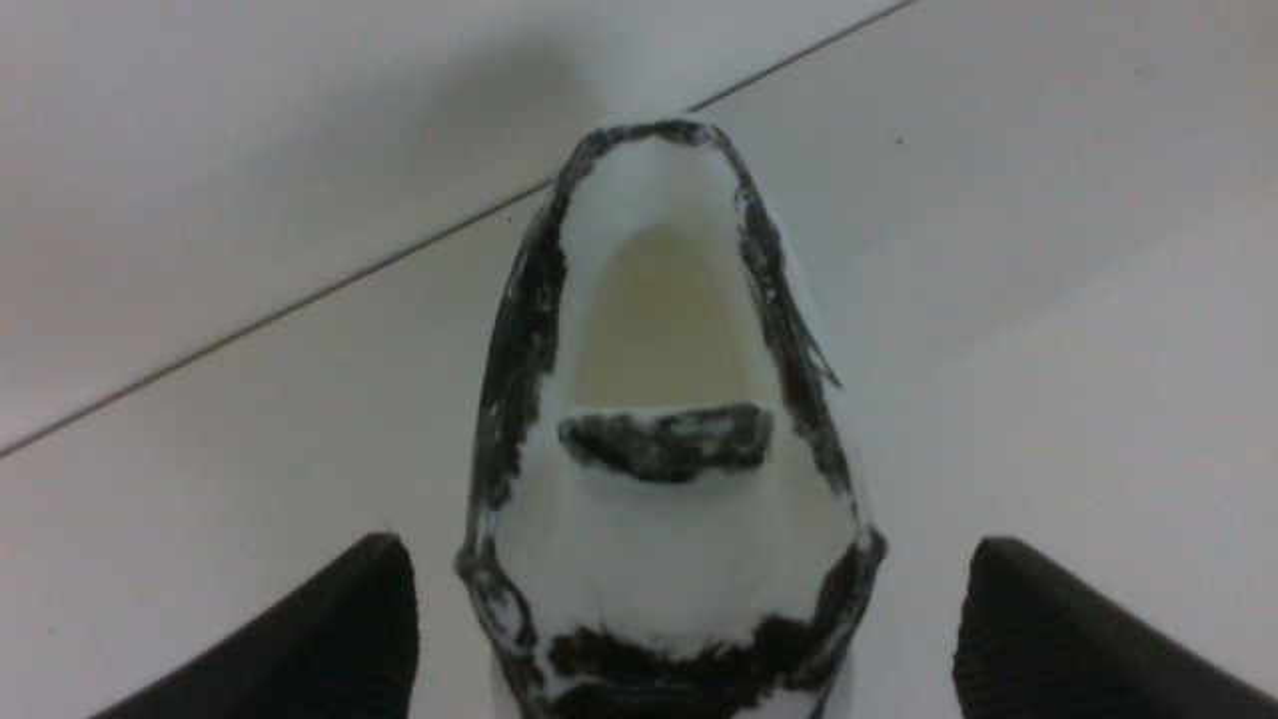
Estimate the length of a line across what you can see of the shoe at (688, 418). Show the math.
True size: about 4.4 cm
Opposite edges: (480, 418), (835, 418)
Apparent size = 835 - 480 = 355 px
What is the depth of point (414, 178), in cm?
17.5
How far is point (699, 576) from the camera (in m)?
0.10
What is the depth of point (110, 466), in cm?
18.9
